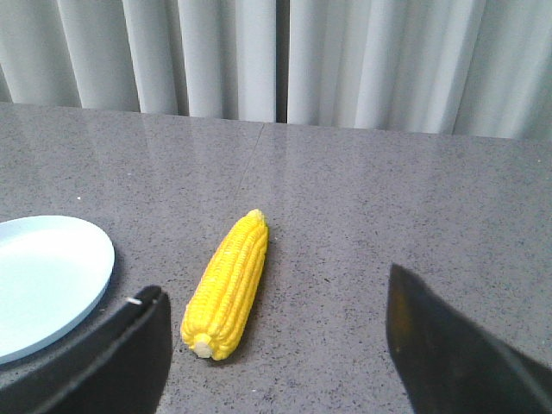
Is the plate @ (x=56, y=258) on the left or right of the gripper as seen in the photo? left
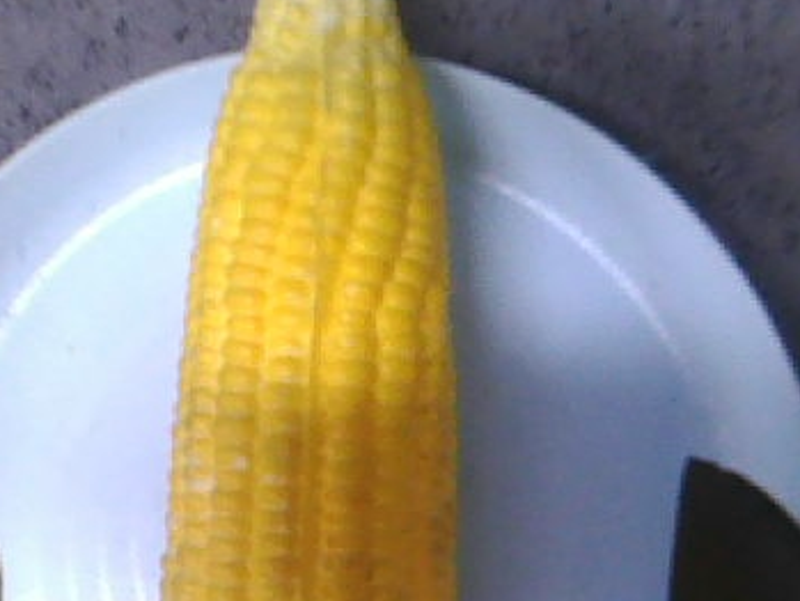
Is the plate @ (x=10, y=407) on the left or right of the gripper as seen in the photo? left
